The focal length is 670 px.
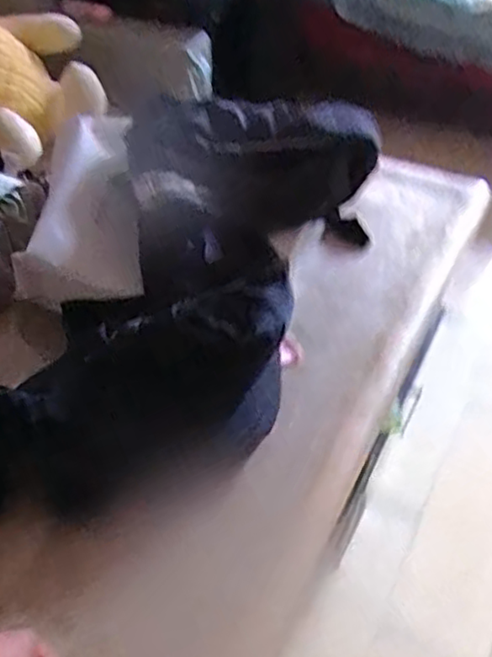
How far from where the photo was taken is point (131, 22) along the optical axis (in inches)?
68.03

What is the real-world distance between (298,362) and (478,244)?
4.426 feet

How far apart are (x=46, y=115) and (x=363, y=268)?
0.82 m

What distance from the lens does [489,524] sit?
1.44m

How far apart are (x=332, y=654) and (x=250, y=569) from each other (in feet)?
1.50

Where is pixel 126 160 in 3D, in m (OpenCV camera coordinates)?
(-0.217, -0.302, 1.204)

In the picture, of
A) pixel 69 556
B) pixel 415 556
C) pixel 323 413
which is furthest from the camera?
pixel 415 556

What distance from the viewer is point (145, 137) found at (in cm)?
118.7

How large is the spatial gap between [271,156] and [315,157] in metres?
0.07

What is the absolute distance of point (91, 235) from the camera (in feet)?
3.72

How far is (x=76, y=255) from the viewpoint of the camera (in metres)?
1.11

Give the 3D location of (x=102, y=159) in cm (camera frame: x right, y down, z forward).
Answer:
(-26.9, -31.4, 123.7)

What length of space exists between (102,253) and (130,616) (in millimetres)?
575

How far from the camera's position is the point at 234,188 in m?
1.10

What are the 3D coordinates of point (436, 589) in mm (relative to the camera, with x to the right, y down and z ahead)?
(371, 512, 1332)

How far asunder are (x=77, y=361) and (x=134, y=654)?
0.40 metres

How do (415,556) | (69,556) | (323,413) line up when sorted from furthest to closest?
1. (415,556)
2. (323,413)
3. (69,556)

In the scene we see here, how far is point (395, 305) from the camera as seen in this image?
4.093ft

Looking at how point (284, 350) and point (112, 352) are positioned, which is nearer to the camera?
point (112, 352)

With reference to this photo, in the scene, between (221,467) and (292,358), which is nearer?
(221,467)

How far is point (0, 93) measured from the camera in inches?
55.78

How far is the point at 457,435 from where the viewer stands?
1.56 metres

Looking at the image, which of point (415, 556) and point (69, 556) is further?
point (415, 556)
